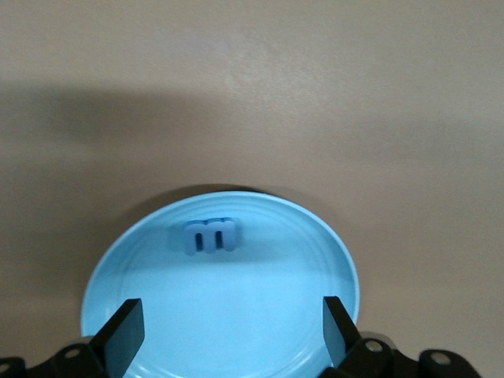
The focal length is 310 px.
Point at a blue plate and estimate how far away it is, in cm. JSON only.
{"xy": [237, 313], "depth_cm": 23.8}
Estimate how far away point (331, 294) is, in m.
0.24
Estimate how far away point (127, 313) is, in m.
0.13
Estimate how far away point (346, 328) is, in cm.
11.7
